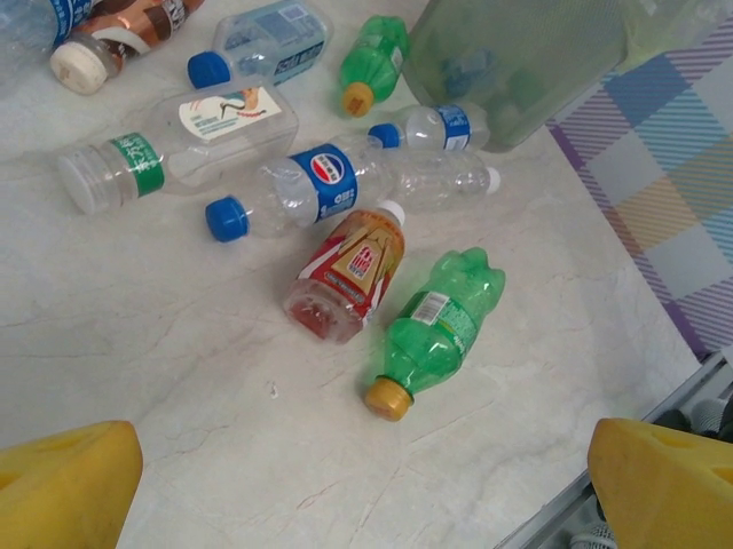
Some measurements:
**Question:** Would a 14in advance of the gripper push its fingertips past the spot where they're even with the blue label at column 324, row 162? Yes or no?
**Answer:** yes

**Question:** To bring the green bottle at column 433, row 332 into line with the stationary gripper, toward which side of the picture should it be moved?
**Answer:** left

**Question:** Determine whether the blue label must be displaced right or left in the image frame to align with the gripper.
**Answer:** right

